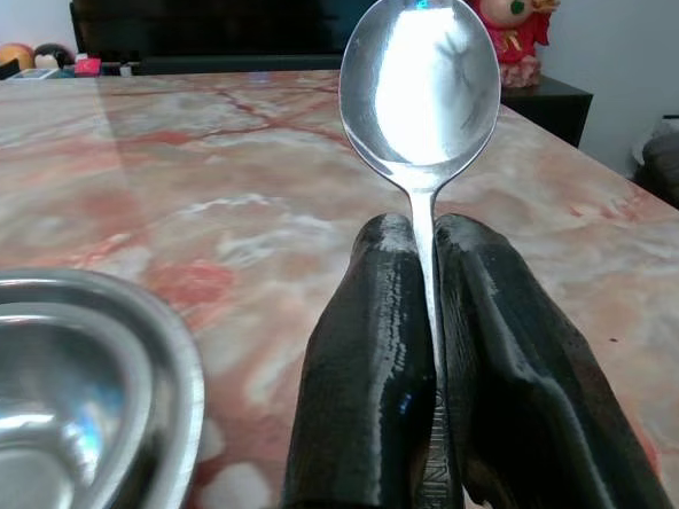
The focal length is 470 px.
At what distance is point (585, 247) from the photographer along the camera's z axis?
29.4 cm

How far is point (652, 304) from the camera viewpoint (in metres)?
0.24

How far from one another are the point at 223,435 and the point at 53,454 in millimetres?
54

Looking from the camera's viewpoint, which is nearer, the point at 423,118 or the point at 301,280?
the point at 423,118

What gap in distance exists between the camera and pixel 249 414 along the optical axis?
17.4 centimetres

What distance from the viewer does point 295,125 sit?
531mm

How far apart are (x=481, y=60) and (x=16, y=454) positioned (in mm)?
187

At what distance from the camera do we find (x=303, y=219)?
0.33 m

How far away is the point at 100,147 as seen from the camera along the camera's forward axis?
478mm

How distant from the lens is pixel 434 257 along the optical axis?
0.09 metres

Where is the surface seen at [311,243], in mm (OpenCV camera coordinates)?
(-18, -7, 294)

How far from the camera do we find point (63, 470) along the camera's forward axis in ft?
0.49

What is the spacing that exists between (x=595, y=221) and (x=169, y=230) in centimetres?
30.2

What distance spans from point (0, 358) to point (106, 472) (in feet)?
0.24

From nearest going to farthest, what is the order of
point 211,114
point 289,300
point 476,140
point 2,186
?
point 476,140, point 289,300, point 2,186, point 211,114

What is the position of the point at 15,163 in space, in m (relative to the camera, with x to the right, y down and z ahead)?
(-0.307, -0.086, 0.437)

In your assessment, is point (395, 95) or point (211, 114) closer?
point (395, 95)
